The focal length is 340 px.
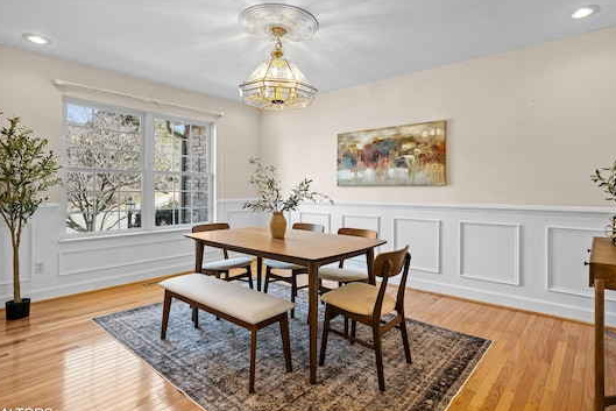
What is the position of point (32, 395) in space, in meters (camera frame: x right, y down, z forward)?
(-1.61, 1.10, 2.10)

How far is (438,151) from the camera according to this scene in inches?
151

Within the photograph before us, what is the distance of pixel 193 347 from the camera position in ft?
8.67

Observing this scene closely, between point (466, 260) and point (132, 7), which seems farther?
point (466, 260)

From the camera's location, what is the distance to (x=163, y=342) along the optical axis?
2721 mm

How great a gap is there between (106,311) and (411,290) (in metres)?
3.25

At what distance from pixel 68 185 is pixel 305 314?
10.0ft

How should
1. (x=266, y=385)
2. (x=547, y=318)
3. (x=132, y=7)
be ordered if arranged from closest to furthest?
1. (x=266, y=385)
2. (x=132, y=7)
3. (x=547, y=318)

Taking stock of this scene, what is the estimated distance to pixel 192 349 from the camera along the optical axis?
8.56 ft

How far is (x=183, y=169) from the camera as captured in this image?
496 cm

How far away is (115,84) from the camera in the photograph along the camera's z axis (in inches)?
163

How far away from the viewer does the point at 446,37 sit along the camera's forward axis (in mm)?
3006

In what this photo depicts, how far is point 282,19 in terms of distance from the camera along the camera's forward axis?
2634mm

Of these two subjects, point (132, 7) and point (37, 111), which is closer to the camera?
point (132, 7)

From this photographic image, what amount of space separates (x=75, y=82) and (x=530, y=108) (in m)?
4.89

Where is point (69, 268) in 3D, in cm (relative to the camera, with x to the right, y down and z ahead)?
(-264, 69, 389)

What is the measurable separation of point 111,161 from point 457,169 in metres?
4.16

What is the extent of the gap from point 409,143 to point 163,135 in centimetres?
332

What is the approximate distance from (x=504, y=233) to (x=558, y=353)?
1249 mm

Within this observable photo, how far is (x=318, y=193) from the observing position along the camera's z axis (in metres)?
5.00

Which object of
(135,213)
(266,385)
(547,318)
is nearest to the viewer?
(266,385)

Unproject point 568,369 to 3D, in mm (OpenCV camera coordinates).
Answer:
(1745, 1093, 2253)

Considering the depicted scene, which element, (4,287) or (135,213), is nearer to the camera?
(4,287)
